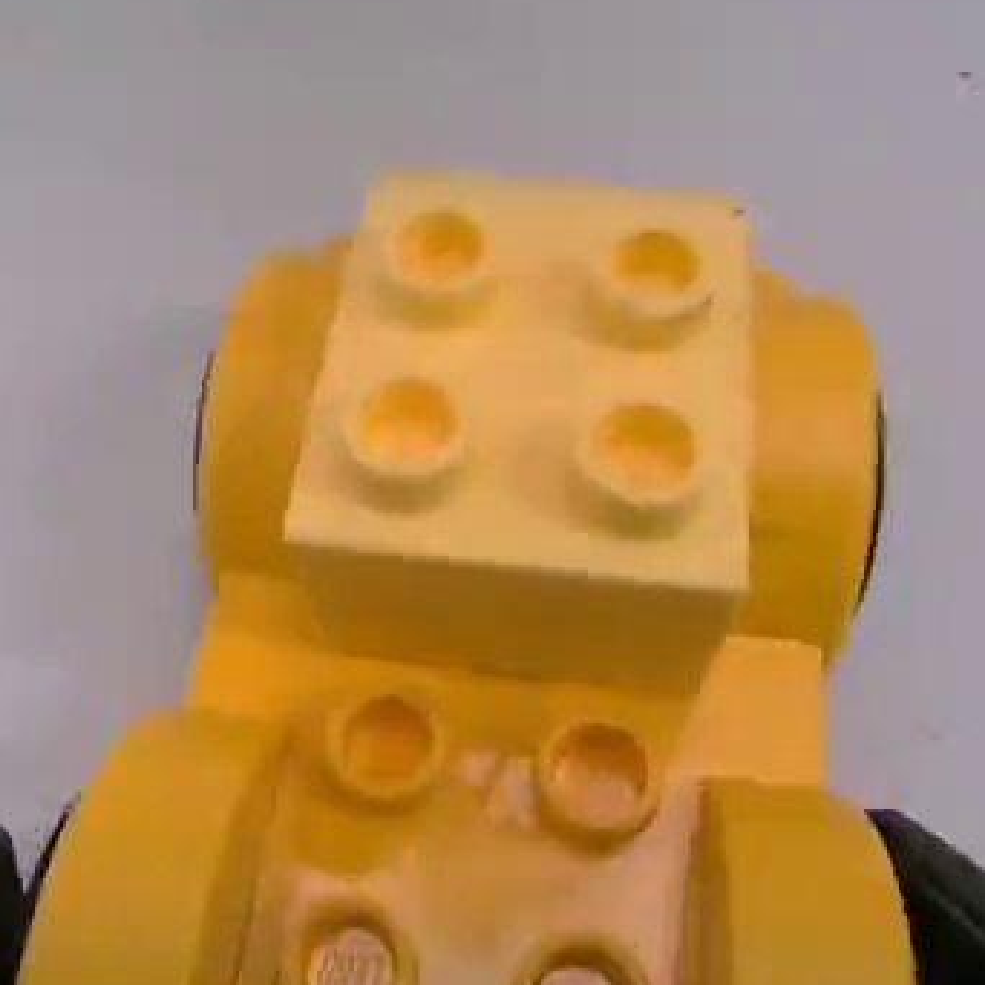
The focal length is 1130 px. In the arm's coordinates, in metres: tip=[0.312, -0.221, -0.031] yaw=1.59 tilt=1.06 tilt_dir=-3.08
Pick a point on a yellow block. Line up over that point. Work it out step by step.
Yellow block: at (522, 493)
Going straight down, the gripper lands at: (433, 882)
Error right in the picture ≈ 0.009 m
Error up in the picture ≈ 0.019 m
Picture right, in the arm's axes = (cos(yaw), sin(yaw)) = (cos(1.59), sin(1.59)) = (-0.019, 1.000)
Picture up, in the arm's axes = (-sin(yaw), cos(yaw)) = (-1.000, -0.019)
Move = error right × picture right + error up × picture up = 0.009 × (-0.019, 1.000) + 0.019 × (-1.000, -0.019) = (-0.019, 0.009) m
Goal = tip + move = (0.312, -0.221) + (-0.019, 0.009) = (0.293, -0.212) m
Length of the move = √((-0.019)² + 0.009²) = 0.021 m
Already lined up (within 0.02 m)? 0.021 ≥ 0.02, so no
